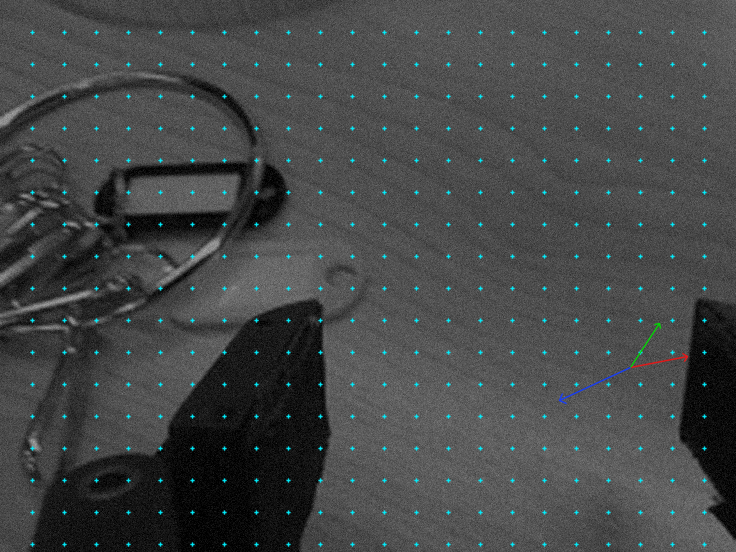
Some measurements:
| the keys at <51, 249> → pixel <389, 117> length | 9.0 cm |
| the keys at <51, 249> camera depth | 16.4 cm |
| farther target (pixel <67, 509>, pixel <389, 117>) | Pixel <389, 117> |
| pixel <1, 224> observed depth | 16.5 cm |
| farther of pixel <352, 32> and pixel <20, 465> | Pixel <352, 32> |
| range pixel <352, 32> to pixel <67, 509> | 17.8 cm |
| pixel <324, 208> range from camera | 17.6 cm |
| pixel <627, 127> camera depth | 17.8 cm |
